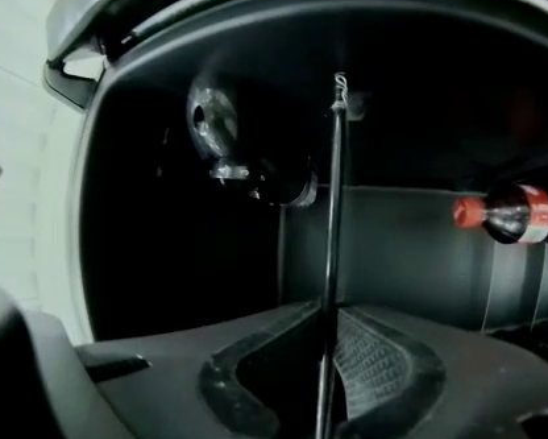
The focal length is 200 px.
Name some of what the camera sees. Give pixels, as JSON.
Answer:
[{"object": "cola bottle", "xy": [513, 214]}]

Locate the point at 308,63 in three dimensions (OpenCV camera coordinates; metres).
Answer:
(0.013, -0.077, 0.081)

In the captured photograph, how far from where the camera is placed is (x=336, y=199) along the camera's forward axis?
0.101m

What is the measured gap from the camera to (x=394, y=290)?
0.283 meters

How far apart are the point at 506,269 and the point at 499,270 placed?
1.7 cm

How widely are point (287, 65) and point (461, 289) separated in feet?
1.333

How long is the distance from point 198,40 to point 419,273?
37.9cm

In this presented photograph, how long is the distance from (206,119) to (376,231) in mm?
280

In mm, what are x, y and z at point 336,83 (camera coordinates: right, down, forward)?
(33, -81, 99)

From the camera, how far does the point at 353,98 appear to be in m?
0.099

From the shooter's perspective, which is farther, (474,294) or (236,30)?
(474,294)

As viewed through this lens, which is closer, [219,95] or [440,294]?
[219,95]

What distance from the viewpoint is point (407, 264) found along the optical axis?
273mm

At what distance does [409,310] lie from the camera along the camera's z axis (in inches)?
10.81

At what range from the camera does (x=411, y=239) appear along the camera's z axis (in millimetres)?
268

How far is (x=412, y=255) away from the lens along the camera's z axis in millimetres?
269

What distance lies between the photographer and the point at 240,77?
9.9 centimetres

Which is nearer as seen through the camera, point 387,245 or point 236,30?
point 236,30
